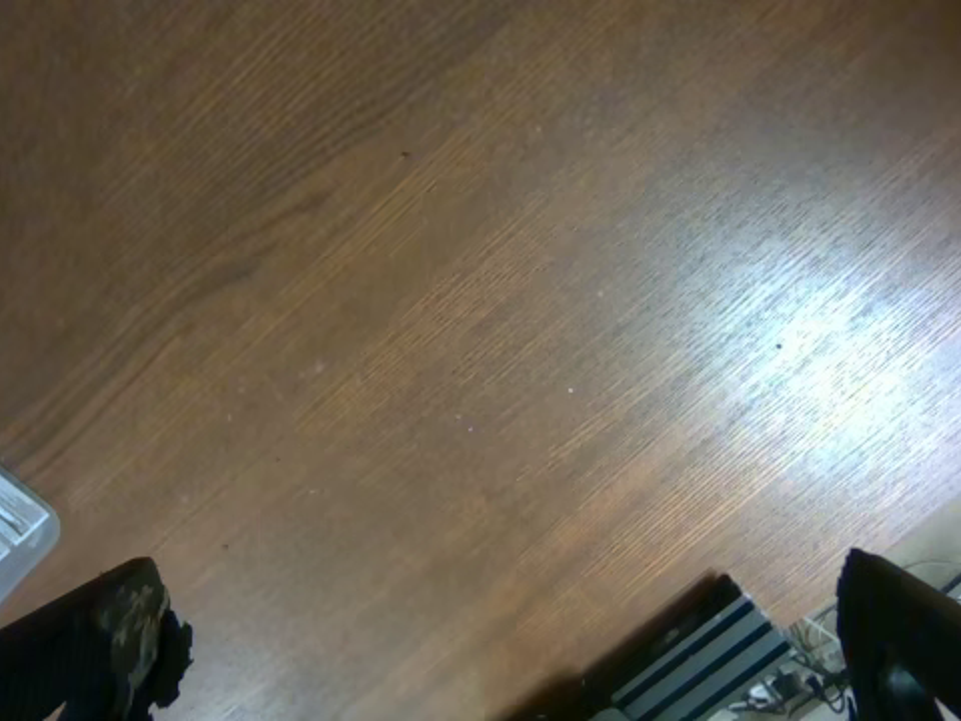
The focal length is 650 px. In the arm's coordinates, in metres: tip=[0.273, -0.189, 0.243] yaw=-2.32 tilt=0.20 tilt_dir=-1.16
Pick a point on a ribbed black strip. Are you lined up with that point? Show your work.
Ribbed black strip: at (659, 673)
Where the gripper would land: (442, 307)
Offset right in the picture ≈ 0.129 m
Offset up in the picture ≈ -0.225 m
Picture right, in the arm's axes = (cos(yaw), sin(yaw)) = (cos(-2.32), sin(-2.32)) = (-0.681, -0.732)
Picture up, in the arm's axes = (-sin(yaw), cos(yaw)) = (0.732, -0.681)
Move = offset right * picture right + offset up * picture up = 0.129 * (-0.681, -0.732) + (-0.225) * (0.732, -0.681) = (-0.253, 0.059) m
New position = tip + move = (0.273, -0.189) + (-0.253, 0.059) = (0.020, -0.130) m
Distance to move = sqrt((-0.253)^2 + 0.059^2) = 0.260 m
Lined up (within 0.02 m)? 0.260 >= 0.02, so no
